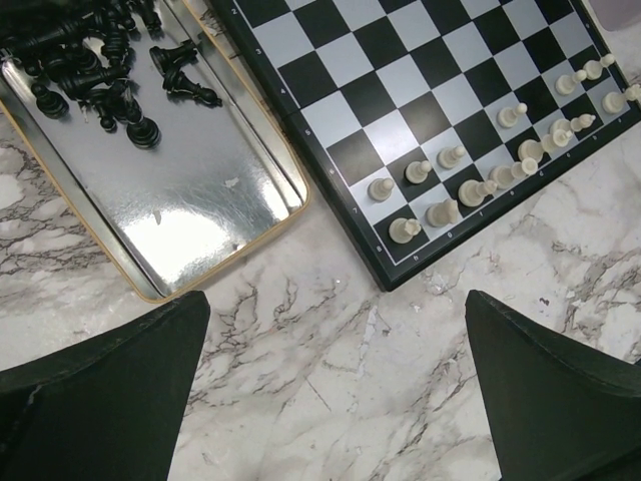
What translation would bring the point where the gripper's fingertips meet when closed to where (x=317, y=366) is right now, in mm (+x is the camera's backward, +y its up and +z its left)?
(-158, -68, 7)

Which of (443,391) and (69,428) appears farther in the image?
(443,391)

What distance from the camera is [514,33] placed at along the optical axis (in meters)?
0.34

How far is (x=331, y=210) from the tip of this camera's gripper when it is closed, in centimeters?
17.4

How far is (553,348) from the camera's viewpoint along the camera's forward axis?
89mm

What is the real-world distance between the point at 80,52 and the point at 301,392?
263 millimetres

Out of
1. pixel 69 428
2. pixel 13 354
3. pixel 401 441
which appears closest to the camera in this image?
pixel 69 428

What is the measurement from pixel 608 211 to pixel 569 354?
1.118 feet

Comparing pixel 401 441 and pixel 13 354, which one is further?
pixel 401 441

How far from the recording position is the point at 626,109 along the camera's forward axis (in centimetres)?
35.0

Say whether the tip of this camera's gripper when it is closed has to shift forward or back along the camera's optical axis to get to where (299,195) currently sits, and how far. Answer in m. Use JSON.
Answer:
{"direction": "forward", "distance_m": 0.163}

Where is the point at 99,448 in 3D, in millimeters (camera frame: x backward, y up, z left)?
(-89, -41, 44)

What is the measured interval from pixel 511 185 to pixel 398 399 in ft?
0.60

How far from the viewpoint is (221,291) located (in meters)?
0.30

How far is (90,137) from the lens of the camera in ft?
0.97

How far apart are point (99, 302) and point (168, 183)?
0.09 m

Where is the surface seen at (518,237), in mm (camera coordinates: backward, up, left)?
(-341, 2, -161)

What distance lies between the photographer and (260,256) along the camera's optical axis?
1.011 feet

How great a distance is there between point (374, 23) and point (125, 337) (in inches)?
11.63

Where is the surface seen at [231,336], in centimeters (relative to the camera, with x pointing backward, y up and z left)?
(-30.0, -6.5, 6.0)

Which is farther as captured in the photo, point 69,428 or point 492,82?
point 492,82

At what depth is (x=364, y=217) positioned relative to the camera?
0.30m

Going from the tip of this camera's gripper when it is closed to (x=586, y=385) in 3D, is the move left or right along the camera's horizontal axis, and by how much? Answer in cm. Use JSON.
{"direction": "right", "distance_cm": 4.0}

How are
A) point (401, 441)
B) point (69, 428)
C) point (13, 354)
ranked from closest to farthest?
point (69, 428) → point (13, 354) → point (401, 441)

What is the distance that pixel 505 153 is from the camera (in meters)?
0.33

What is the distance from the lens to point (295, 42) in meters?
0.31

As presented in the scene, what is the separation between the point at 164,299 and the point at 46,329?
73mm
